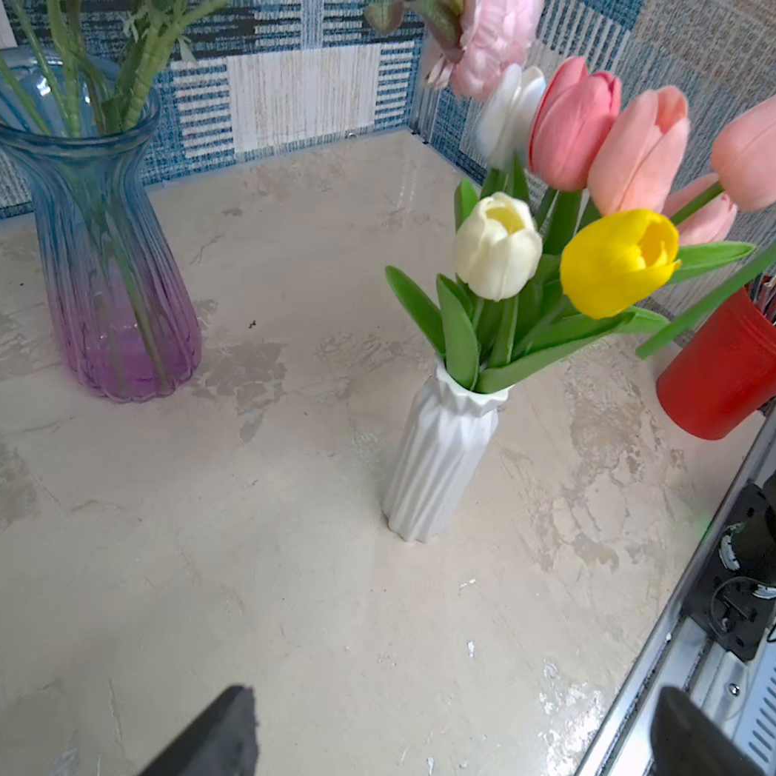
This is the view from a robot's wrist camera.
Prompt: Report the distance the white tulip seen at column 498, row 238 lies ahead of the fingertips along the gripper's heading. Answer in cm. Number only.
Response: 13.4

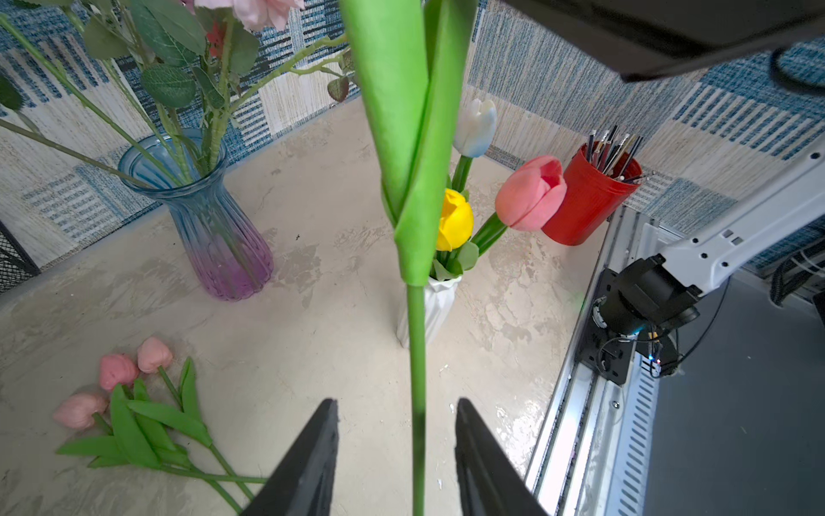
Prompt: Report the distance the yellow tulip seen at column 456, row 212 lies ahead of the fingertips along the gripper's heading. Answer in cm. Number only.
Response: 9.0

